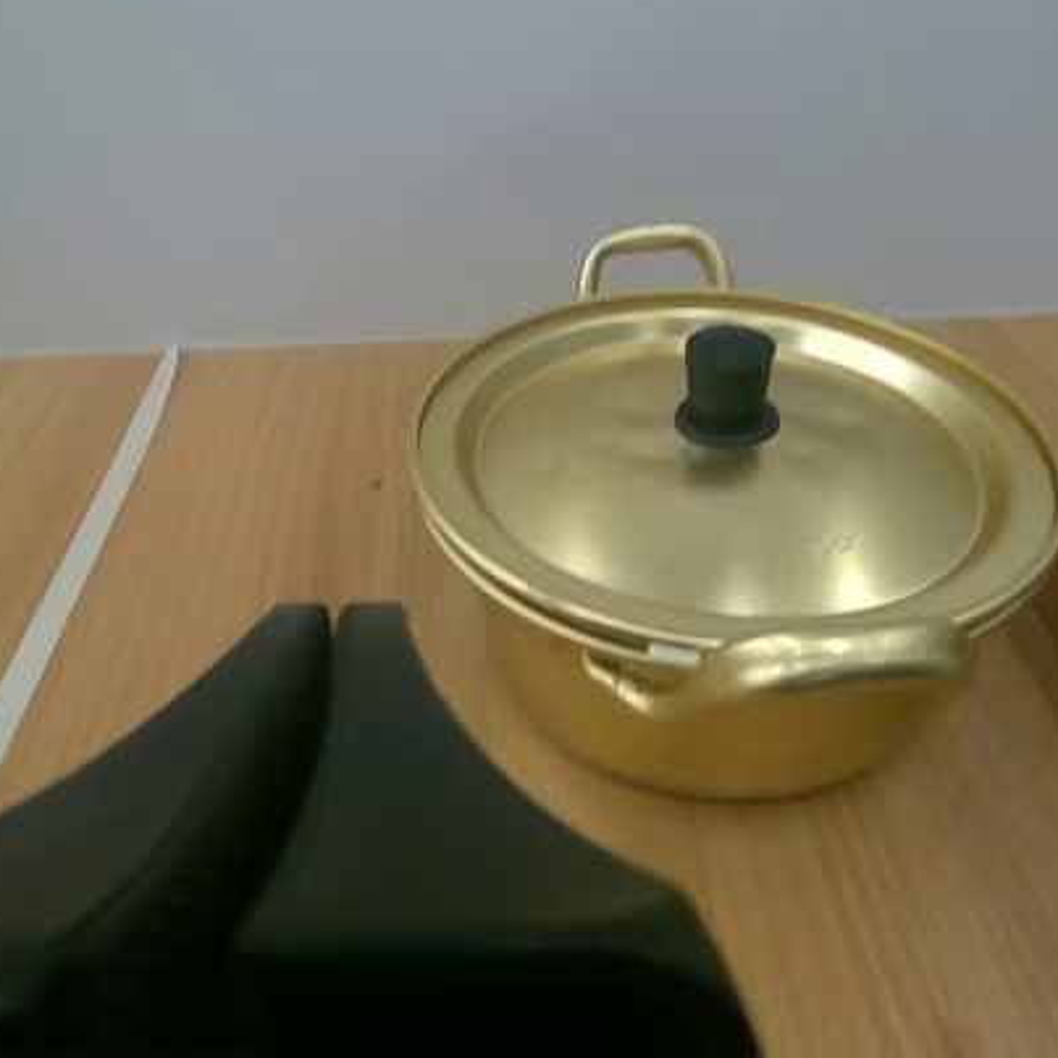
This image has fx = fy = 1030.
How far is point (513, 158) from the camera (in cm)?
44.4
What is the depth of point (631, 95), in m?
0.429
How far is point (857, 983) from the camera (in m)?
0.222
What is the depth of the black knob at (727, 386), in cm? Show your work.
Actual span ≈ 3.2 cm
Edge pixels: (727, 326), (727, 447)
Span in the image = 447 - 326 = 121 px
Distance from the camera = focal length * actual span / span in the image = 1030 * 3.2 / 121 = 27.2 cm
